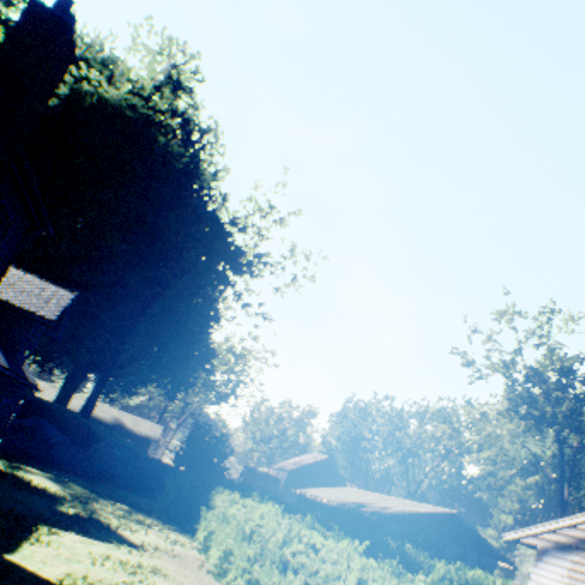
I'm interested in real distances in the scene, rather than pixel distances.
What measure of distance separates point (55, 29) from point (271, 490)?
7358 cm

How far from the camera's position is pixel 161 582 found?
499 inches

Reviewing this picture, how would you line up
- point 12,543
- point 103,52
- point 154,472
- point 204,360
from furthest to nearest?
point 204,360 → point 103,52 → point 154,472 → point 12,543

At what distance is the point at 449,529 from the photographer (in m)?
36.1

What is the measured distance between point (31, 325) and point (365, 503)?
28.5 metres

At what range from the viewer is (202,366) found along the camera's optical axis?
68.7 meters

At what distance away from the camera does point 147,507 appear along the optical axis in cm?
2736

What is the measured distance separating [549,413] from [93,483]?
106 ft

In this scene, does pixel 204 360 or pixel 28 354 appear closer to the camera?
pixel 28 354

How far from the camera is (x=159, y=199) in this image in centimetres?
4408

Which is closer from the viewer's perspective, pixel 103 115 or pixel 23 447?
pixel 23 447

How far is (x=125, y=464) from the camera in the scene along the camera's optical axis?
1369 inches

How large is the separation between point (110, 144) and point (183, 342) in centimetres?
2260

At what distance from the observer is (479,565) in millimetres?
36007

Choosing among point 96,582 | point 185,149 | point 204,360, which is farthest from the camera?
point 204,360

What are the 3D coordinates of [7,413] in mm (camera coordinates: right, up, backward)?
(-10266, -4614, -21505)

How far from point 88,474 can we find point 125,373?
34.3 meters

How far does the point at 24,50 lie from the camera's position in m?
10.1

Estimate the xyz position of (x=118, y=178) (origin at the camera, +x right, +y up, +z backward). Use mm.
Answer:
(-11322, 7246, -41100)

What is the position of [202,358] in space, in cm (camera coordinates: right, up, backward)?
(-1050, -840, -6844)

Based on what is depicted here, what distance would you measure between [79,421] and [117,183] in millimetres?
16232

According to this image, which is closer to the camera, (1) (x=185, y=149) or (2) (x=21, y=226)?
(2) (x=21, y=226)

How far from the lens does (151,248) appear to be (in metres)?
48.4
